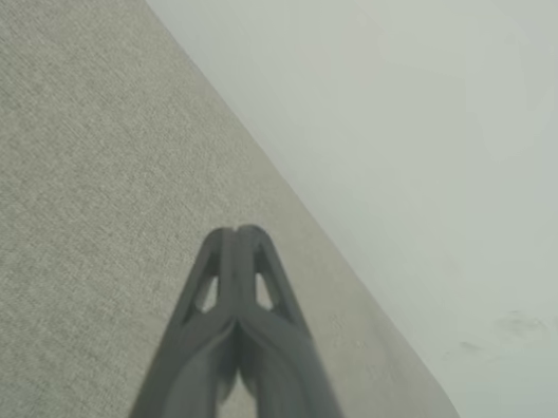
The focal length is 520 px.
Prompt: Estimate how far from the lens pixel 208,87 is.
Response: 44.0 centimetres

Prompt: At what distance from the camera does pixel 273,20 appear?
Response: 60.4 centimetres

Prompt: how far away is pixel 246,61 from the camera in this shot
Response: 63.7 centimetres

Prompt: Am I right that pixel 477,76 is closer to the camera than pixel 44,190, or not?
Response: no

